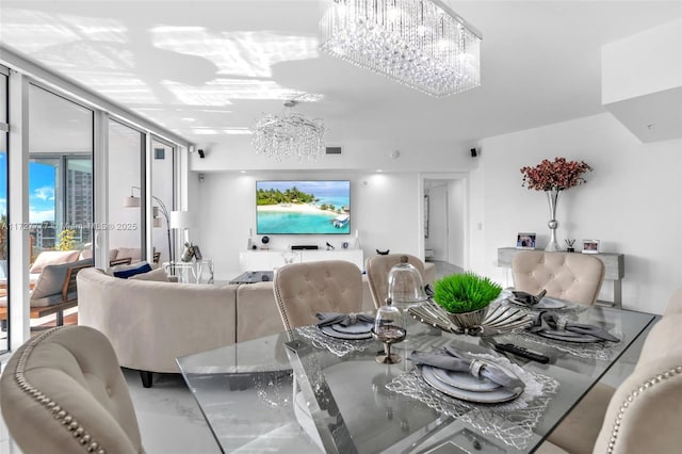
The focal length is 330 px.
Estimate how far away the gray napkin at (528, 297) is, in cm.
172.8
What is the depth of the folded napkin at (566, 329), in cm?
136.9
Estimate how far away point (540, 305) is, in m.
1.757
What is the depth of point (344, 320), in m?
1.479
